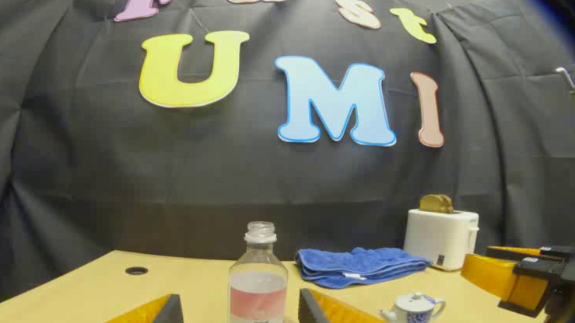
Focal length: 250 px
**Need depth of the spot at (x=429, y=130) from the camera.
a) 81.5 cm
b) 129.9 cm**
a) 81.5 cm

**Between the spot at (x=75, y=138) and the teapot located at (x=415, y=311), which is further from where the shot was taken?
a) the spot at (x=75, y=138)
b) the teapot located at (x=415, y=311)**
a) the spot at (x=75, y=138)

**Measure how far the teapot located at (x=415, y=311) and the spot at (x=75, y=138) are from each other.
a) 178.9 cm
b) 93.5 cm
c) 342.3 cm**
b) 93.5 cm

